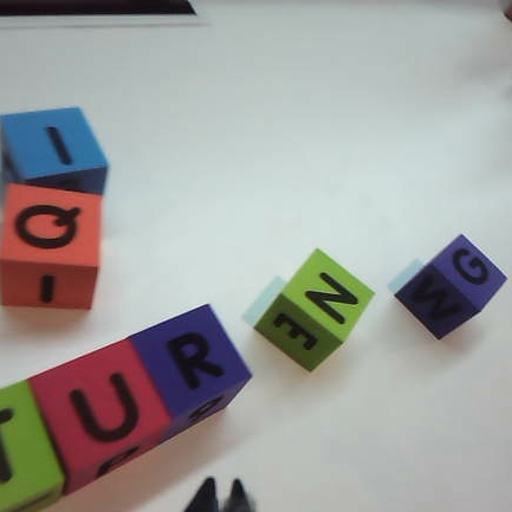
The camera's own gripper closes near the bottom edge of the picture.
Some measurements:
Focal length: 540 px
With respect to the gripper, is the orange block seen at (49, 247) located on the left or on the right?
Left.
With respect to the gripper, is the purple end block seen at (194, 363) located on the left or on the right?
Left.
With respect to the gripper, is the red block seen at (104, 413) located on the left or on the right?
Left.
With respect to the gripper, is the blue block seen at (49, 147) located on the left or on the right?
Left.
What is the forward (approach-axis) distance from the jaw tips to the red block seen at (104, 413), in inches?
About 5.1 in.
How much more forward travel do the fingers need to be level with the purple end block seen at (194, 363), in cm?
About 16.5 cm.
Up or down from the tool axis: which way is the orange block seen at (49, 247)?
Down.
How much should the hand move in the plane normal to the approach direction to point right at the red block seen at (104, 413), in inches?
Left: 2.9 in and down: 3.9 in.
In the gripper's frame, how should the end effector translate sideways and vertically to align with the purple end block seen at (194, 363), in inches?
Left: 1.4 in and down: 3.8 in.
